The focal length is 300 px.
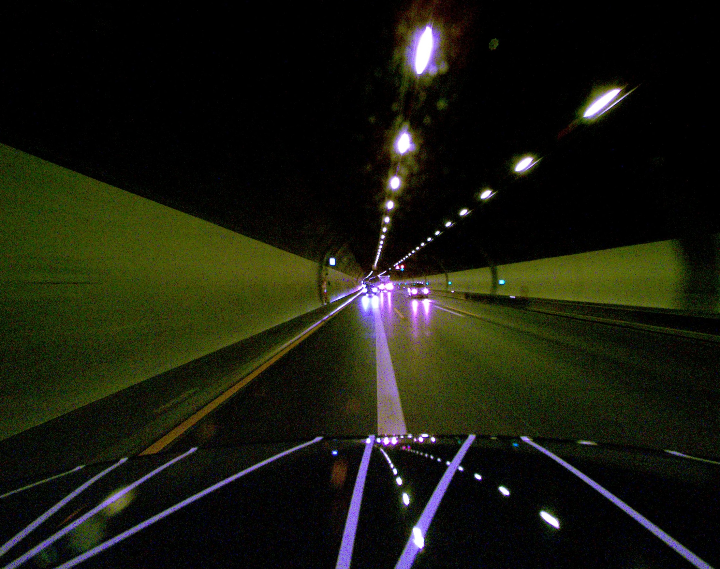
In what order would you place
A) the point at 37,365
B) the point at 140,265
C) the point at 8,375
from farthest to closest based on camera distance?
the point at 140,265 → the point at 37,365 → the point at 8,375

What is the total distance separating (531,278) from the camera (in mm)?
23814

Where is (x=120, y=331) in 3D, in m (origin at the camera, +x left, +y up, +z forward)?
(3.66, -0.72, 4.72)

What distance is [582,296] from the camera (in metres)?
17.5

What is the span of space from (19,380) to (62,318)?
2.69ft

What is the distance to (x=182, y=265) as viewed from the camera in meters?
6.32

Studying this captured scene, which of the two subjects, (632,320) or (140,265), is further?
(632,320)

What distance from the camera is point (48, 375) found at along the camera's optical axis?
143 inches

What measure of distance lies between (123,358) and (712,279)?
59.2ft

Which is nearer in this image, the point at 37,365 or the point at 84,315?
the point at 37,365

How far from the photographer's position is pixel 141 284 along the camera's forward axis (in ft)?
17.2

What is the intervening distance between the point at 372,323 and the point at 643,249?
523 inches

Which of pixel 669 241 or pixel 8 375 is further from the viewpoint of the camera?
pixel 669 241

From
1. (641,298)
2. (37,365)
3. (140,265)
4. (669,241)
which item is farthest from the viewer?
(641,298)

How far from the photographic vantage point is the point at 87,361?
4.10 m

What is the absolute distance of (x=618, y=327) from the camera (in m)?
8.78

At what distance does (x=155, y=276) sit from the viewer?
556 cm

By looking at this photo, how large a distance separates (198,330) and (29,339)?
309cm

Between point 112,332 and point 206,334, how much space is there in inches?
90.6

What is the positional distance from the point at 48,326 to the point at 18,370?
1.84 ft

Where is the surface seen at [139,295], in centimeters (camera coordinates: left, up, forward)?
(370, -19, 516)

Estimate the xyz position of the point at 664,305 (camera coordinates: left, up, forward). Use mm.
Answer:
(-13357, -931, 12406)

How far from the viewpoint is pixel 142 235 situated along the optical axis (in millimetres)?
5186
